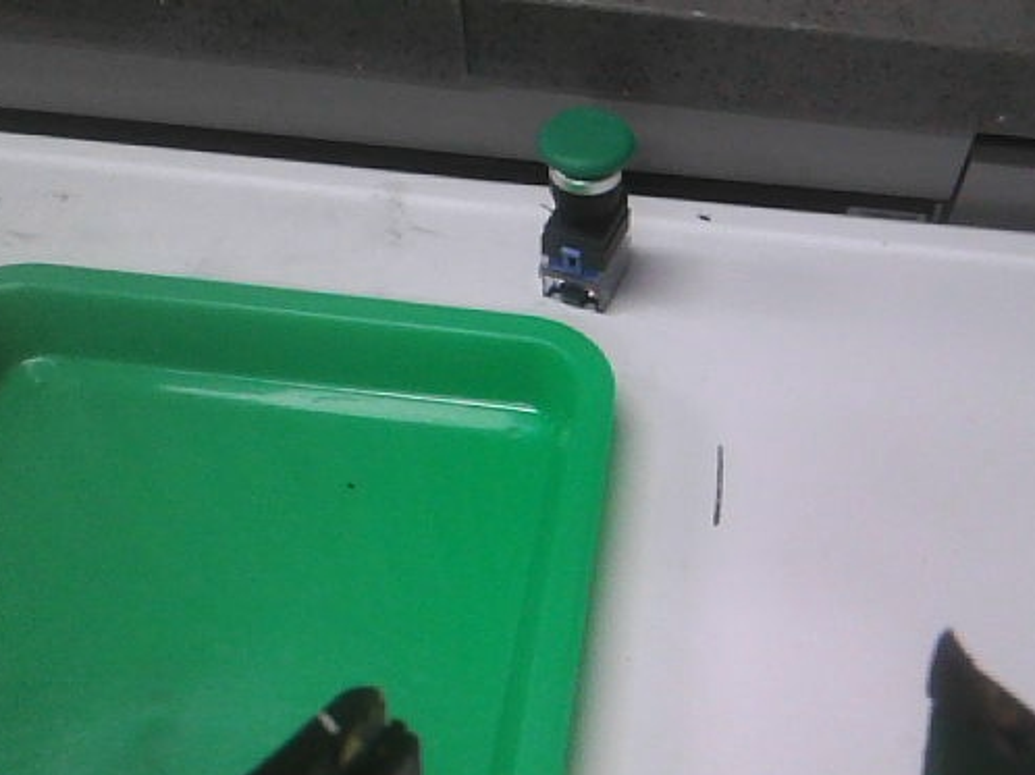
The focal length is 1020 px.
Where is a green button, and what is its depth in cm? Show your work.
Position in the image: (589, 144)
Endpoints: (539, 143), (634, 143)
Apparent span = 634 − 539 = 95 px
True span ≈ 3.7 cm
Distance = focal length × true span / apparent span = 1020 × 3.7 / 95 = 39.7 cm
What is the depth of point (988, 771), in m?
0.094
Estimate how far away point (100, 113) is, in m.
0.492
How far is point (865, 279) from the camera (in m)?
0.468
